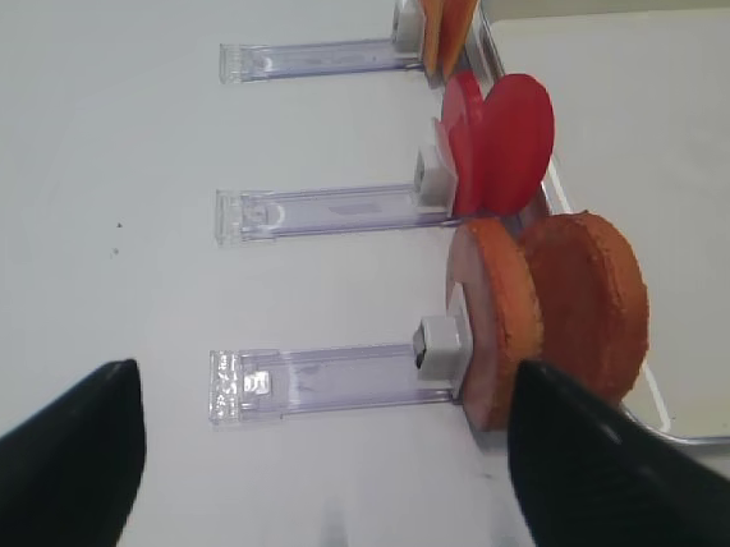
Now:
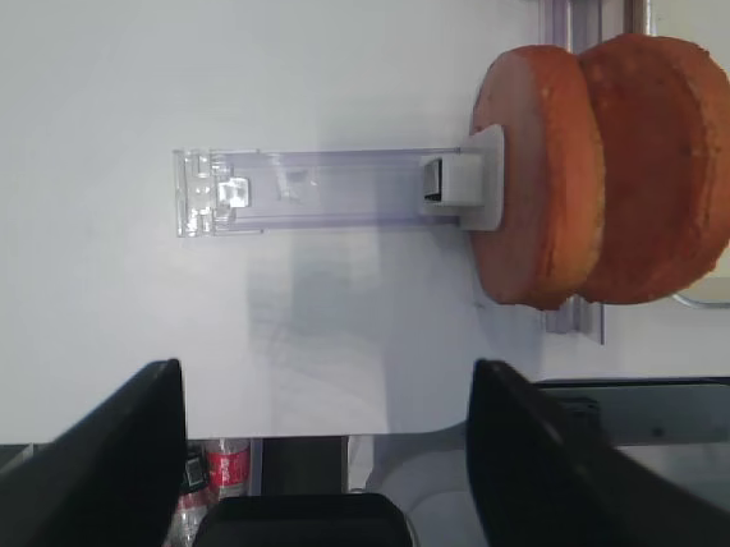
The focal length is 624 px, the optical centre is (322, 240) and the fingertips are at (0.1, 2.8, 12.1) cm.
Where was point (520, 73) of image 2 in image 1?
[466, 240]
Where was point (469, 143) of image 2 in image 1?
[446, 314]
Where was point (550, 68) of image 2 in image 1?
[483, 230]
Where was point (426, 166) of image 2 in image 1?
[414, 337]
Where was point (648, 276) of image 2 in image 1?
[601, 365]
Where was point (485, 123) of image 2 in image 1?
[451, 289]
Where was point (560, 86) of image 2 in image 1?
[492, 241]
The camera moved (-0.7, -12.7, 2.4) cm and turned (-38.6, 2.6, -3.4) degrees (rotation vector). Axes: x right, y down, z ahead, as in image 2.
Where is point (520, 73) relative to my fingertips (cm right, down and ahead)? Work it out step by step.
Match in image 1: (466, 240)
Lens distortion: small
Without the rotation = (466, 240) rotated by (38.6, -2.6, 3.4) degrees = (485, -243)
Parallax in y = -243 - 73 = -316 px
Pixels from centre = -243 - 240 = -483 px
Depth = (focal length * move down - pixels from centre * move ahead) / parallax = (624 * (-12.7) - (-483) * 2.4) / (-316) = (-7924.8 - (-1159.2)) / (-316) = -6765.6 / (-316) = 21.4 cm
Right of the camera = (x - centre x) * depth / focal length = (520 - 322) * 21.4 / 624 = 6.8 cm
Down from the camera = (y - centre y) * depth / focal length = (73 - 240) * 21.4 / 624 = -5.7 cm
From the fingertips = (right, down, depth) - fingertips = (6.8, -5.7, 21.4) - (0.1, 2.8, 12.1) = (6.7, -8.5, 9.3) cm
Would closing now pinch that exact spot? no
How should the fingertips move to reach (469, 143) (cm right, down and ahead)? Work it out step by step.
Match in image 1: (446, 314)
Lens distortion: small
Without the rotation = (446, 314) rotated by (38.6, -2.6, 3.4) degrees = (442, -137)
Parallax in y = -137 - 143 = -280 px
Pixels from centre = -137 - 240 = -377 px
Depth = (focal length * move down - pixels from centre * move ahead) / parallax = (624 * (-12.7) - (-377) * 2.4) / (-280) = (-7924.8 - (-904.8)) / (-280) = -7020 / (-280) = 25.1 cm
Right of the camera = (x - centre x) * depth / focal length = (469 - 322) * 25.1 / 624 = 5.9 cm
Down from the camera = (y - centre y) * depth / focal length = (143 - 240) * 25.1 / 624 = -3.9 cm
From the fingertips = (right, down, depth) - fingertips = (5.9, -3.9, 25.1) - (0.1, 2.8, 12.1) = (5.8, -6.7, 13.0) cm
Would closing now pinch that exact spot? no
